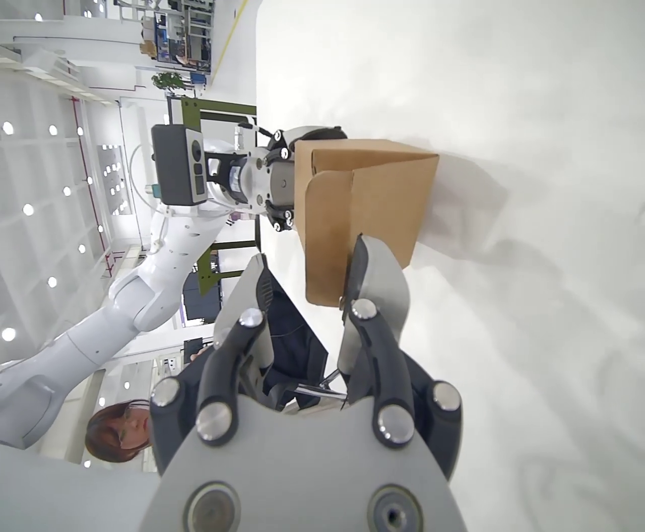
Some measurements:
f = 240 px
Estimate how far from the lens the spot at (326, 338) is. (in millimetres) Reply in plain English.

The depth of the spot at (326, 338) is 399 millimetres.

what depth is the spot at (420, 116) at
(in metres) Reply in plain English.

Along the camera's viewing axis, the spot at (420, 116) is 0.189 metres out.

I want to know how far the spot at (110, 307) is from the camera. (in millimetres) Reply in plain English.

The camera sees the spot at (110, 307) at a depth of 438 millimetres.

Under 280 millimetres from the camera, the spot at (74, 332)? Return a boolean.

False

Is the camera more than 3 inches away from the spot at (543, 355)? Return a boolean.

True

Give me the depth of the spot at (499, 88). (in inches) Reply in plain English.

Looking through the camera, the spot at (499, 88) is about 5.3 inches away.

